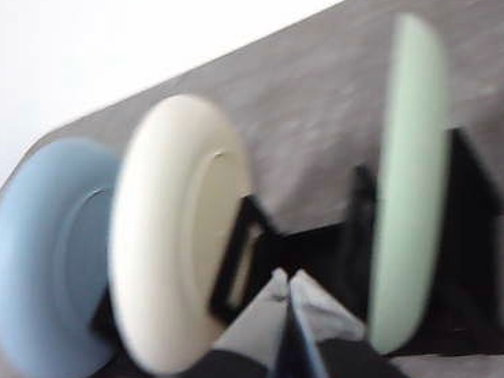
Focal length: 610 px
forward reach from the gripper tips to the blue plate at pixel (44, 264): 280 millimeters
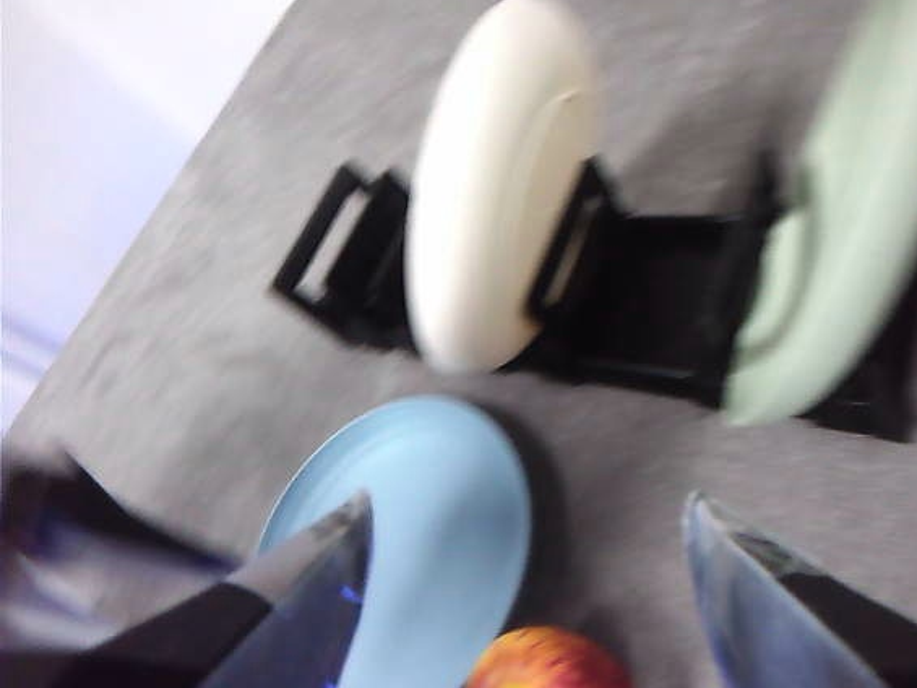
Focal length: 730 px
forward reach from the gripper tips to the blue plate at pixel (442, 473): 284 millimeters
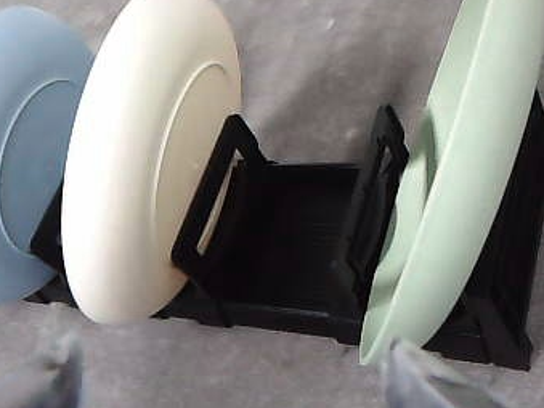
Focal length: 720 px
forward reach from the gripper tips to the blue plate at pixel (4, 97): 314 millimeters
